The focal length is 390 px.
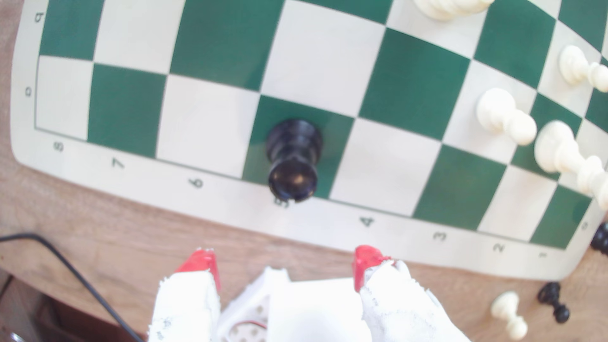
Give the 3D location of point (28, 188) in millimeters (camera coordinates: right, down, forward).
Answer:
(-155, 5, 149)

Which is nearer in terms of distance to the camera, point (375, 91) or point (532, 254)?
point (375, 91)

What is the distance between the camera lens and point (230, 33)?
0.127 metres

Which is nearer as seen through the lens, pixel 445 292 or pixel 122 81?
pixel 122 81

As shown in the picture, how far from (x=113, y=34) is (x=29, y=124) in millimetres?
68

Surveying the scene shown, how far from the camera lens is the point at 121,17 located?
0.120m

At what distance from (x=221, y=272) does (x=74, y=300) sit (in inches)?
4.32

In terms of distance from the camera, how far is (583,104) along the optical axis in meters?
0.143

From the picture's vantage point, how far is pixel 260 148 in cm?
14.7

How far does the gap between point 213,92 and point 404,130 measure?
0.073 meters

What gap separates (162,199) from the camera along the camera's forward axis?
155 millimetres

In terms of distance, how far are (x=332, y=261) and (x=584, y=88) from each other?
0.148 m

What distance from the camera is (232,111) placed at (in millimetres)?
140

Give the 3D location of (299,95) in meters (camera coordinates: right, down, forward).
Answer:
(-0.007, -0.030, 0.139)

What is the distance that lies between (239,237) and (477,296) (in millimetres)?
127

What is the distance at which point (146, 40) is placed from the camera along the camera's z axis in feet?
0.410

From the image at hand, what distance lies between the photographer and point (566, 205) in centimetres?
16.6

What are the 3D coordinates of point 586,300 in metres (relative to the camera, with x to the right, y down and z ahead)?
(0.195, 0.090, 0.204)

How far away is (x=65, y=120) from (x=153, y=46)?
0.057 meters

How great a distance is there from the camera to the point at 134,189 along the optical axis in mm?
152
